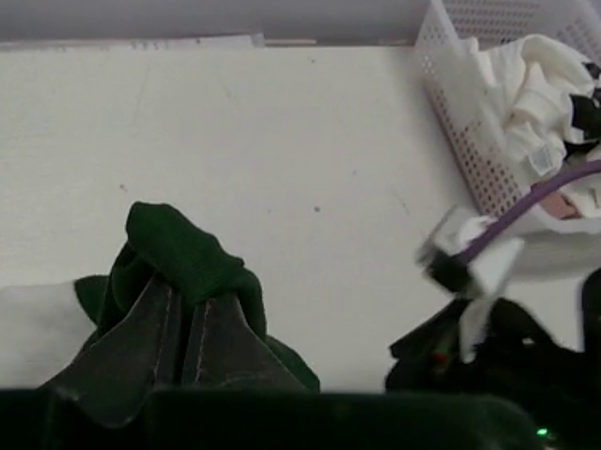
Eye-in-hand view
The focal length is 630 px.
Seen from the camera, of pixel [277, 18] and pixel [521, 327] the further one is pixel [277, 18].
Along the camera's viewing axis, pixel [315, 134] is 721 mm out.
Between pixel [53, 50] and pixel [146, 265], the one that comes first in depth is pixel [146, 265].
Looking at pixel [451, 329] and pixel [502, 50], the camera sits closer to pixel [451, 329].
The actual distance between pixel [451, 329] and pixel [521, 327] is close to 44 mm.
